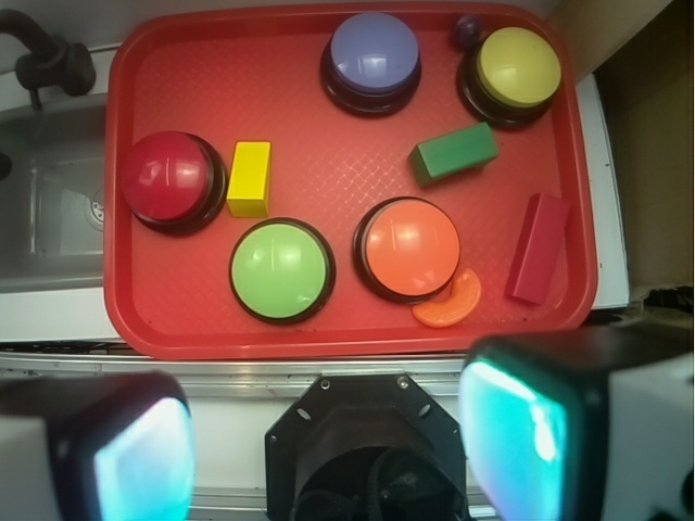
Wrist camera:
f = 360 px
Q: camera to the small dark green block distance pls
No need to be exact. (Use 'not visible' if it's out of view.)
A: Estimated at 11 inches.
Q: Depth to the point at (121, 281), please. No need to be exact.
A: 11 inches from the camera.
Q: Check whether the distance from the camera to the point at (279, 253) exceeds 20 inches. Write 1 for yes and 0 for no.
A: 0
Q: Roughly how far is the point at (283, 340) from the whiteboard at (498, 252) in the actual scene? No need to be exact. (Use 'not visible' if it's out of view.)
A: not visible
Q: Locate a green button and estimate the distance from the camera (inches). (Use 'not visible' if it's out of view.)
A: (280, 270), 10 inches
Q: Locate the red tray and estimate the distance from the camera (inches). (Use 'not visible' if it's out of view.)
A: (316, 327), 12 inches
